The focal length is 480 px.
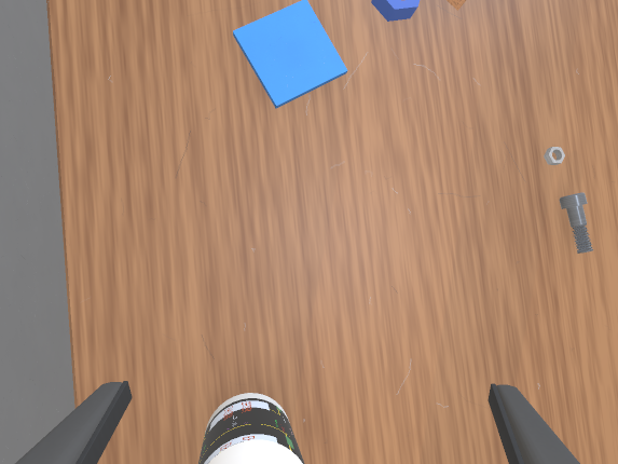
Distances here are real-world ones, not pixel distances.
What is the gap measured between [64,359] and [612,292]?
729mm

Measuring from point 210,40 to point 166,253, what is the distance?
148 millimetres

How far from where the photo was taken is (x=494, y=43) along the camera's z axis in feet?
1.218

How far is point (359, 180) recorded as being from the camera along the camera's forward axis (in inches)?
13.57

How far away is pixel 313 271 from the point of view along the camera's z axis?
333 millimetres

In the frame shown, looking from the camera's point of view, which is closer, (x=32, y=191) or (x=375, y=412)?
(x=375, y=412)

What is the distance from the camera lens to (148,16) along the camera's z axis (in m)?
0.335

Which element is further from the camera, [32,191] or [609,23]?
[32,191]

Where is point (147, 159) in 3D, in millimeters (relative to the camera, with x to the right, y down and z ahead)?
(-104, -47, 326)

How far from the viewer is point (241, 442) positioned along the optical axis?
0.223m

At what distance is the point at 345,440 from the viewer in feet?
1.067

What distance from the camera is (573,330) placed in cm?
35.7

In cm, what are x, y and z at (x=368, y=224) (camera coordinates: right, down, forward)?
(4.3, -0.5, 34.2)

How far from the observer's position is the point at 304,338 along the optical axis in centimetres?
32.8

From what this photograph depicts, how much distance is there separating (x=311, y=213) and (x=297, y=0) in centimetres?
15.4

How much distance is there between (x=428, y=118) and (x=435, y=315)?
0.146m
